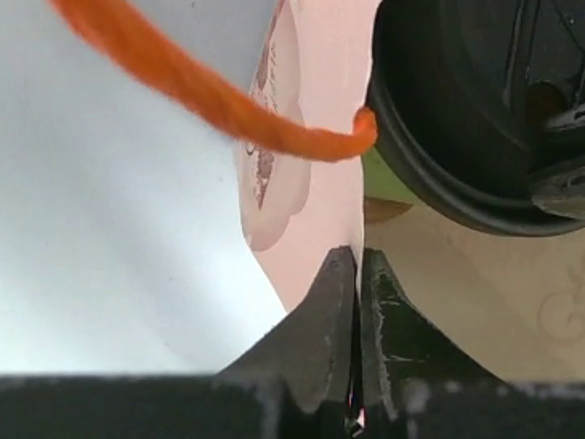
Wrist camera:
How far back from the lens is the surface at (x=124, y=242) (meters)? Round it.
Approximately 0.38m
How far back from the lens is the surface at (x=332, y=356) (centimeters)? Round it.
Approximately 8cm
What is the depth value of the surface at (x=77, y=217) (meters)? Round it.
Approximately 0.37m
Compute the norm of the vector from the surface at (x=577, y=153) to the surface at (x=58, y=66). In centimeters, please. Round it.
Approximately 31cm
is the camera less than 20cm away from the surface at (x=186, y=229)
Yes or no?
No
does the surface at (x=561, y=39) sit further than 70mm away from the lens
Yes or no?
Yes
